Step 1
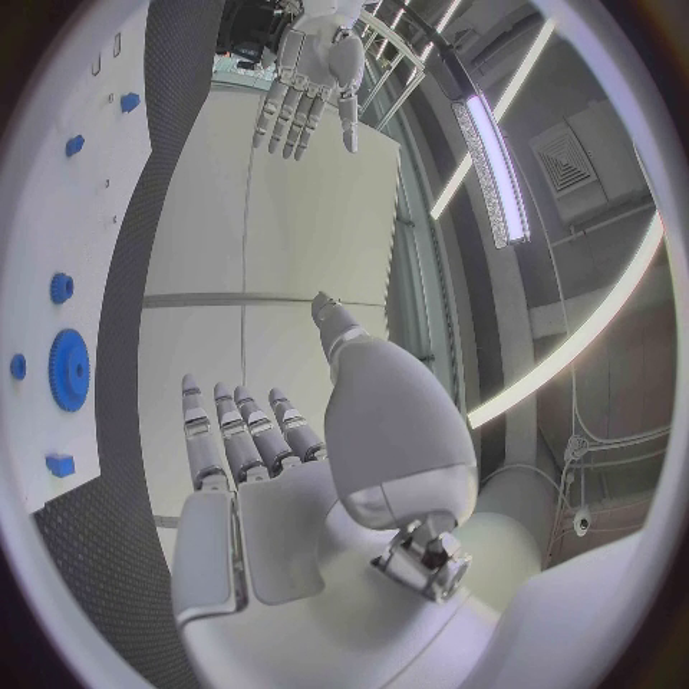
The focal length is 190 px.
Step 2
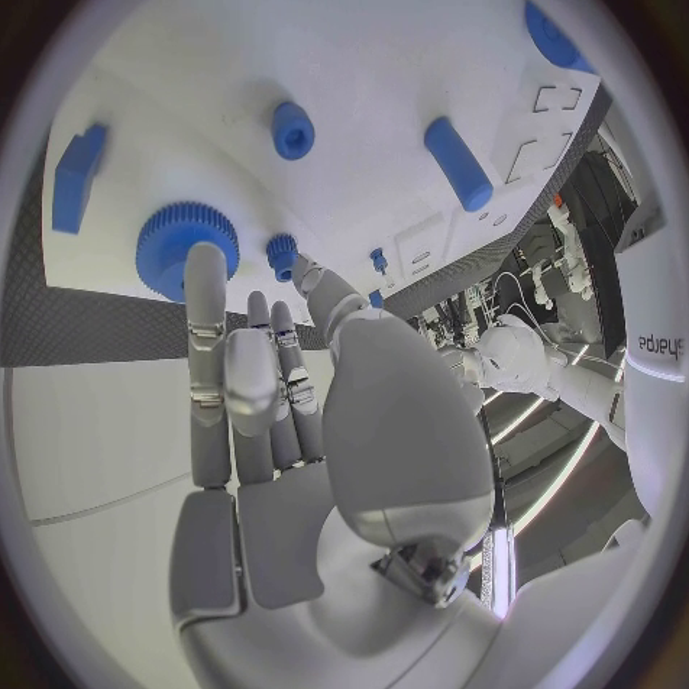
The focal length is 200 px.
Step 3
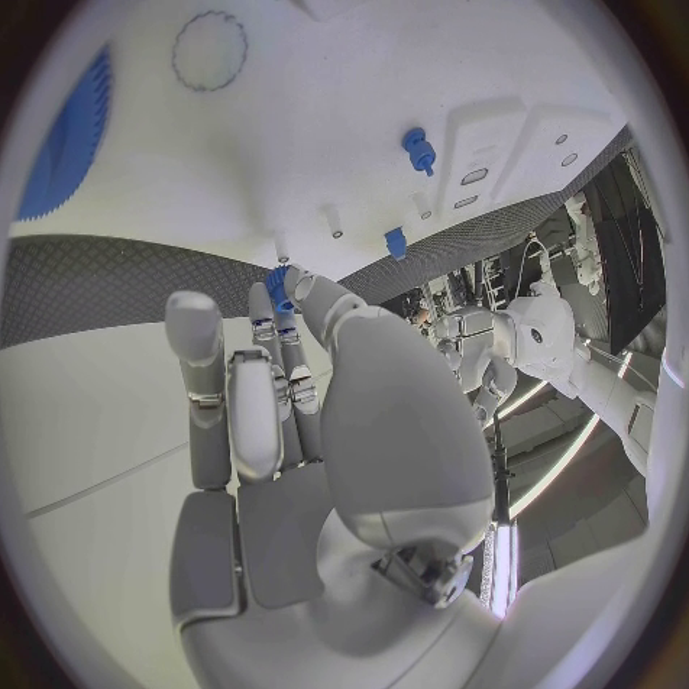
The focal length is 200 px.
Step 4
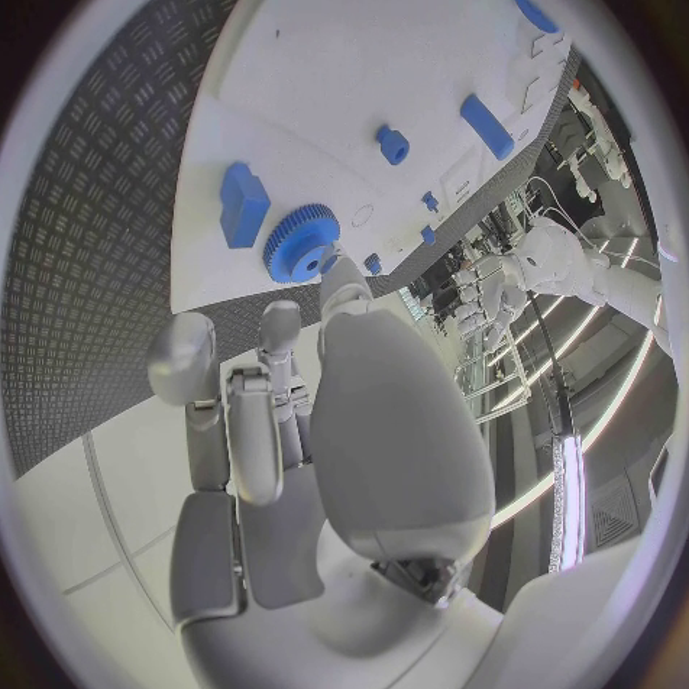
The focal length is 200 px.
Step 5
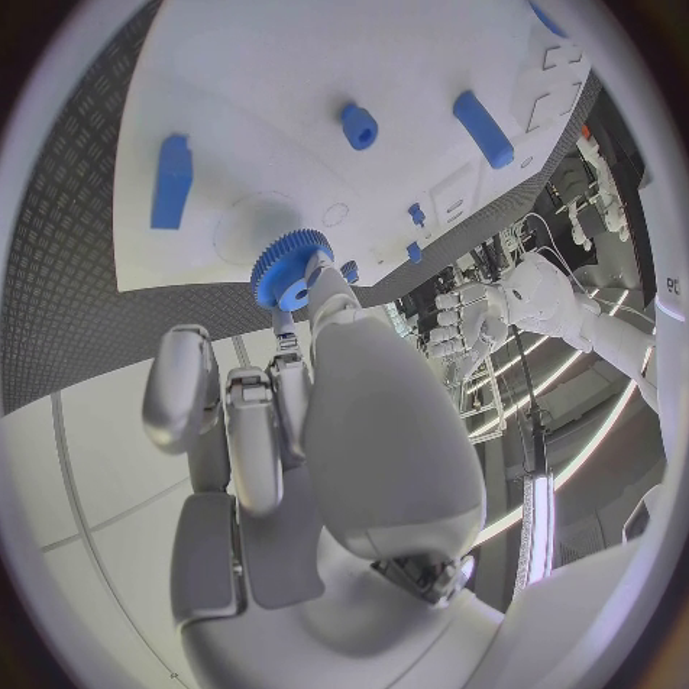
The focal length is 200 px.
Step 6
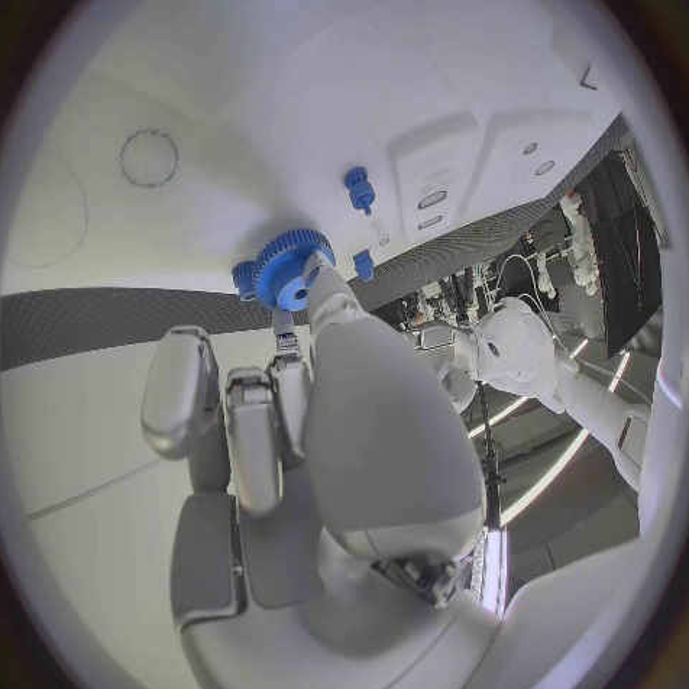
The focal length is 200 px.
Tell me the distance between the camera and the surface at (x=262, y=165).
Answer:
6.8 centimeters
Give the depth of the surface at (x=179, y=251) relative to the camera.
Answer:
8.7 centimeters
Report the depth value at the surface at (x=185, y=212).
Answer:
6.7 centimeters
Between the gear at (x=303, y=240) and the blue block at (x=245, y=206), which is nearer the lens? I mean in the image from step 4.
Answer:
The blue block
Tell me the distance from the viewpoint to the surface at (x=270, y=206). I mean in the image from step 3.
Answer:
10.1 centimeters
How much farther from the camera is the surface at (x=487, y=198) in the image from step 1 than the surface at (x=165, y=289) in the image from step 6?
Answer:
29.6 centimeters
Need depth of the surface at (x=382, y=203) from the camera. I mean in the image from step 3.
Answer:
13.8 centimeters
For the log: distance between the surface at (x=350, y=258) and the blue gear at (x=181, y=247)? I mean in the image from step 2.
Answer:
14.2 centimeters
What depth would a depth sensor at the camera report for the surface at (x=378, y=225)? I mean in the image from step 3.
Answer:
17.0 centimeters
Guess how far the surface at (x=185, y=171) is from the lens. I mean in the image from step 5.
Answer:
4.1 centimeters
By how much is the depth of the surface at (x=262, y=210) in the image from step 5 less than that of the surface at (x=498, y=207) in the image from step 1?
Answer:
28.6 centimeters
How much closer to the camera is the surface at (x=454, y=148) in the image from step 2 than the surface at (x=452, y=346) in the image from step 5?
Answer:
21.4 centimeters
